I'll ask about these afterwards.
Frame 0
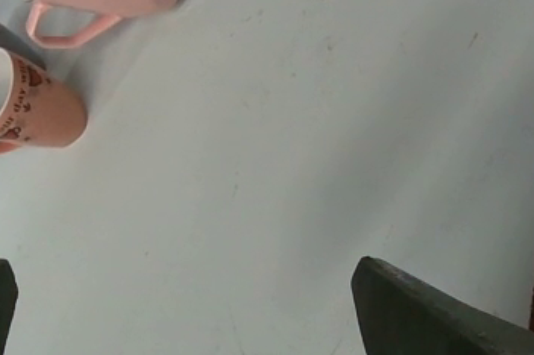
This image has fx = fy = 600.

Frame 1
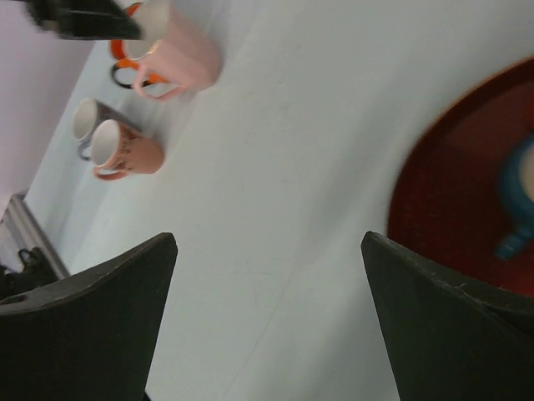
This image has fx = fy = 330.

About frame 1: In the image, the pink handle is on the left.
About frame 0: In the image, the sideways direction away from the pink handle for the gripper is right.
